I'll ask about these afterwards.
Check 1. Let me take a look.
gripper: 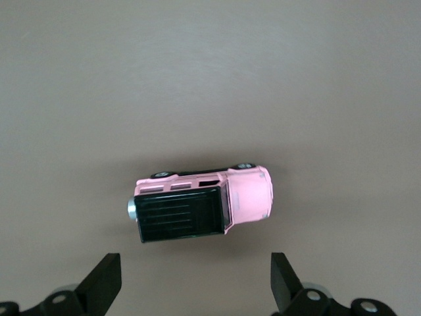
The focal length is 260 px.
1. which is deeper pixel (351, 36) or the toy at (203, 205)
pixel (351, 36)
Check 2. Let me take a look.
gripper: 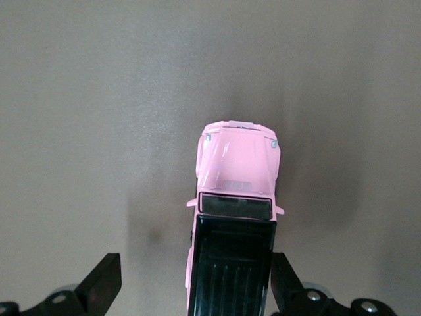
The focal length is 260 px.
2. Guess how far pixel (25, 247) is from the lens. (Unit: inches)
roughly 7.3 inches
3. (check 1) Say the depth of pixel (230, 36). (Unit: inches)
roughly 9.1 inches
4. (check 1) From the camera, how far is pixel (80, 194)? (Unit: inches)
roughly 9.9 inches
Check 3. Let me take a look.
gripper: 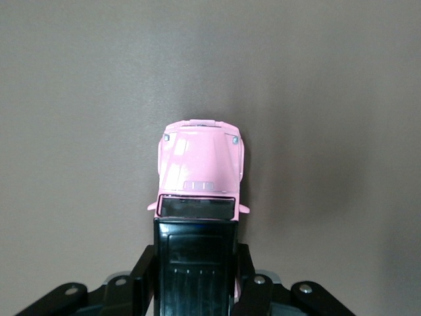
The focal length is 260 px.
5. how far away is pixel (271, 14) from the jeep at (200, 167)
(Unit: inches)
roughly 4.5 inches
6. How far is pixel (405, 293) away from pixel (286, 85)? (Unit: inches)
roughly 6.9 inches
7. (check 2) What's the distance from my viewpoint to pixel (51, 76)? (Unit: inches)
roughly 6.8 inches
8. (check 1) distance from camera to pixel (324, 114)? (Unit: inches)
roughly 9.8 inches
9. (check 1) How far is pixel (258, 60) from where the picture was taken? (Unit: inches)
roughly 9.3 inches
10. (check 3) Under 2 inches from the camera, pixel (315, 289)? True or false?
false
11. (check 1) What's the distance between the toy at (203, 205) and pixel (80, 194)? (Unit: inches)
roughly 5.3 inches
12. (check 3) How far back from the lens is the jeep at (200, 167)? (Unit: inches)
roughly 5.4 inches
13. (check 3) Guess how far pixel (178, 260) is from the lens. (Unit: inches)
roughly 5.1 inches
